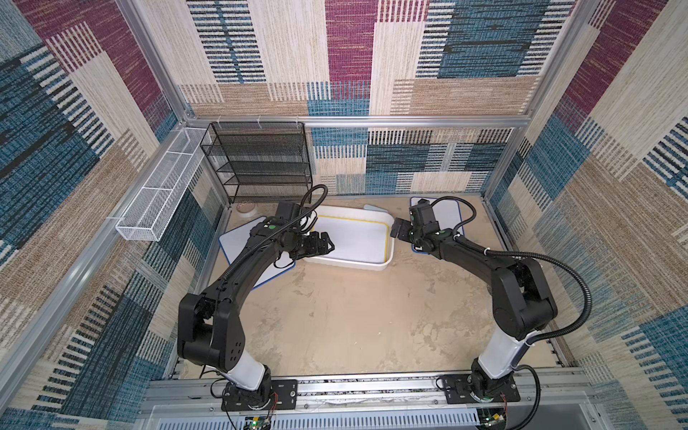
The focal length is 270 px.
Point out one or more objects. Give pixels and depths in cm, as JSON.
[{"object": "aluminium front rail", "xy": [408, 392], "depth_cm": 76.6}, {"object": "tape roll", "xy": [246, 209], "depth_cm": 118.5}]
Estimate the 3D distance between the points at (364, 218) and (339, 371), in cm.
57.2
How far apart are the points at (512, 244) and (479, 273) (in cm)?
65.6
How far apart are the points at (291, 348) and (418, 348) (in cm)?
38.9
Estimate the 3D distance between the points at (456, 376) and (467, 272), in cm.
36.5
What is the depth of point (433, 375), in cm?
79.0
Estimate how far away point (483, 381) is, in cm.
66.1
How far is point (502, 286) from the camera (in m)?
0.490
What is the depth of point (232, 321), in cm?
44.1
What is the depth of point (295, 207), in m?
0.703
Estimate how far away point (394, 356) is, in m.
0.819
